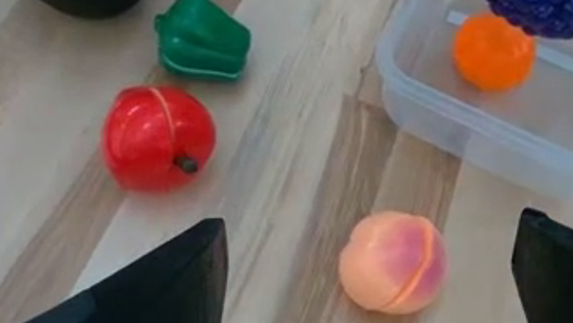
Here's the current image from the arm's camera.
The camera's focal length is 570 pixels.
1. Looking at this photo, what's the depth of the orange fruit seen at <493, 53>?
0.346 metres
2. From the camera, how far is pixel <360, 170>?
0.341 metres
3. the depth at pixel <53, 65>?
0.356 metres
